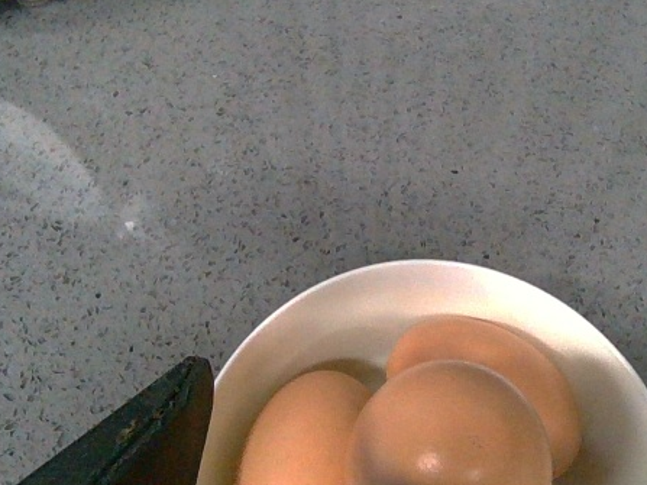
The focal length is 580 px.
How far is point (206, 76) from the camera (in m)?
0.275
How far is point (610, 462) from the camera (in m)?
0.152
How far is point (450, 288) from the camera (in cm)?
16.2
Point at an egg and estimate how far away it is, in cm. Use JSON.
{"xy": [450, 458], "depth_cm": 10.2}
